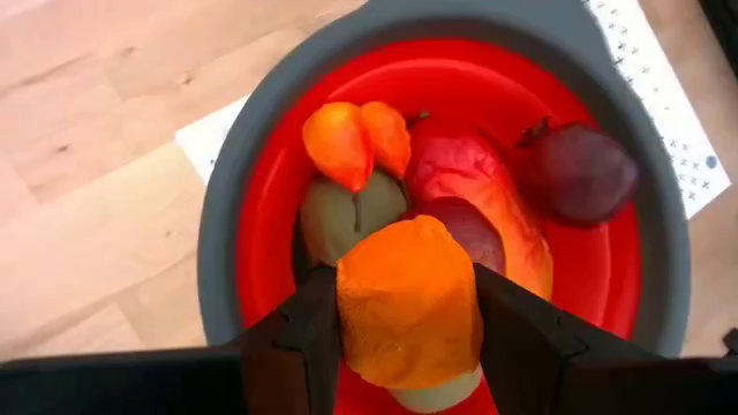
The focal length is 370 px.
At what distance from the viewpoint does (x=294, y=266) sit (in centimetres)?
16.4

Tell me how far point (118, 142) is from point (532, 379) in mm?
354

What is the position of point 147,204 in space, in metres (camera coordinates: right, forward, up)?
(-0.190, 0.313, 0.005)

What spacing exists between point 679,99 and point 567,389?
31.0 cm

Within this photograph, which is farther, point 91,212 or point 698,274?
point 698,274

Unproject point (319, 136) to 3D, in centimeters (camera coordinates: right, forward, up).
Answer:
(-2.0, 14.3, 2.9)

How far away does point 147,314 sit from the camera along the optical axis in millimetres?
308

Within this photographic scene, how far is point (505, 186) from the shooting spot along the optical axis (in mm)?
173

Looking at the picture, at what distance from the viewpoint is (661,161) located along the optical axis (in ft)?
0.54

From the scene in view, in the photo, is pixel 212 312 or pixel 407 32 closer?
pixel 212 312

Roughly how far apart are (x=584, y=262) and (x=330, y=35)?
164mm

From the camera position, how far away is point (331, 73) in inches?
5.54

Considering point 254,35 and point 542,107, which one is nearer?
point 542,107

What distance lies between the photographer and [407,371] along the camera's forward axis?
3.58 inches

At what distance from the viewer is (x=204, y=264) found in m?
0.12

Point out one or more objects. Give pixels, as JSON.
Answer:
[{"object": "red-orange mango-like fruit", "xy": [484, 201]}]

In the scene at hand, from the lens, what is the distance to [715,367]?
0.04m

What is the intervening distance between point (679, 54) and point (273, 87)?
56.0 centimetres
